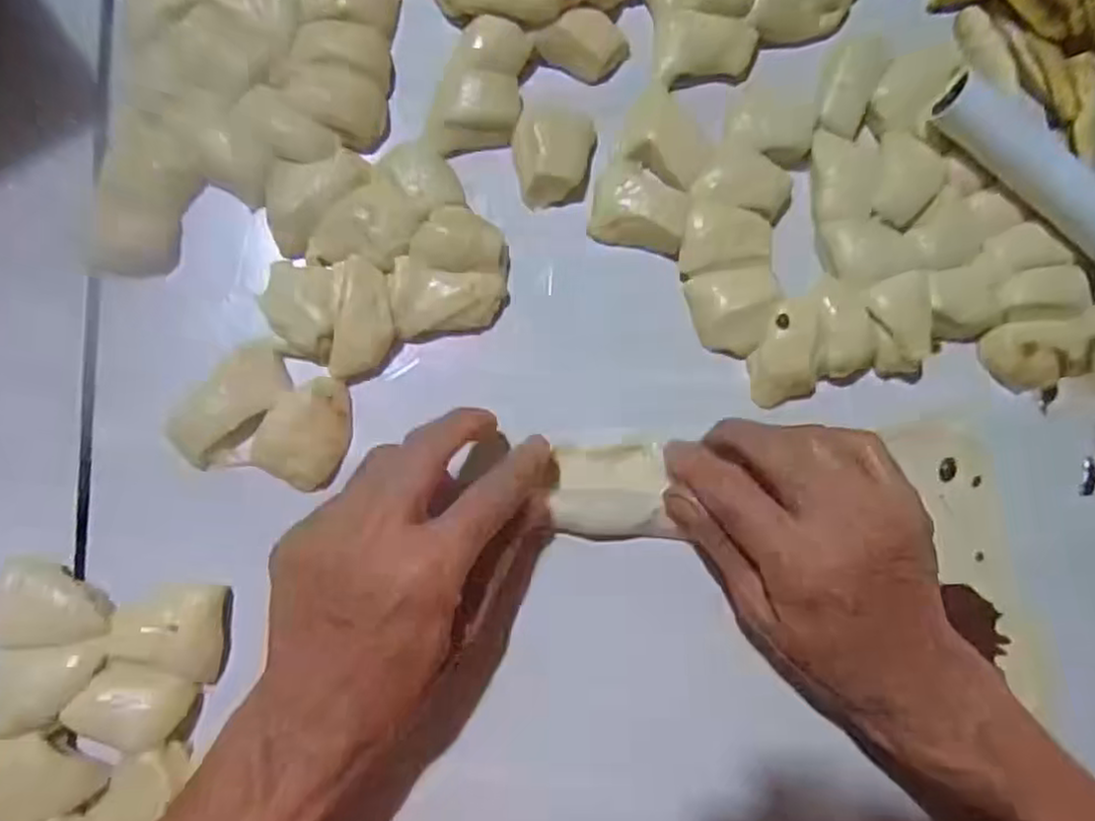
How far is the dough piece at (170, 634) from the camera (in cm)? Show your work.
Edge pixels: (107, 637), (229, 637)
Physical size ≈ 5.3 cm
Size in the image = 229 − 107 = 122 px
Focal length ≈ 700 px
Depth = focal length × physical size ÷ size in the image = 700 × 5.3 ÷ 122 = 30.4 cm
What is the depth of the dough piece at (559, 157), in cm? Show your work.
Edge pixels: (549, 105), (549, 207)
Physical size ≈ 5.0 cm
Size in the image = 207 − 105 = 102 px
Depth = focal length × physical size ÷ size in the image = 700 × 5.0 ÷ 102 = 34.3 cm
